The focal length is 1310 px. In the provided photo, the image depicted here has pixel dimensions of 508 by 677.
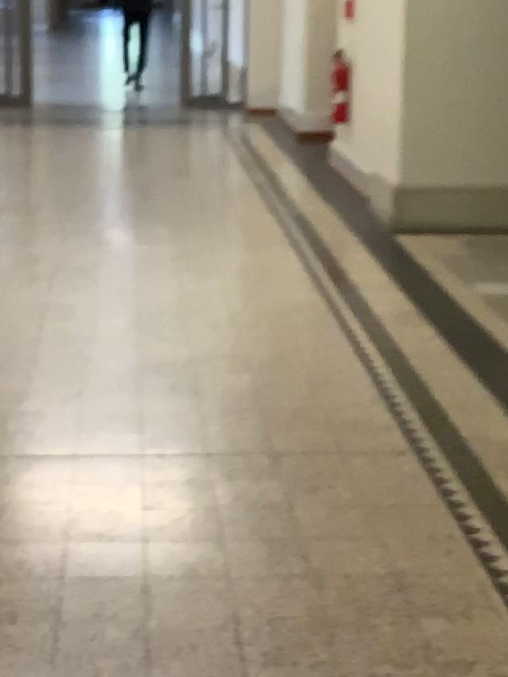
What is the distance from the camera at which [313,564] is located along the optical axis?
3.28 m

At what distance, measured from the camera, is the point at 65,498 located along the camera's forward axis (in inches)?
143

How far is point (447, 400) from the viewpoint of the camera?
14.5 feet

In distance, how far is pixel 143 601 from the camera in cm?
307

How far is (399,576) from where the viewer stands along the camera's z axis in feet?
10.6
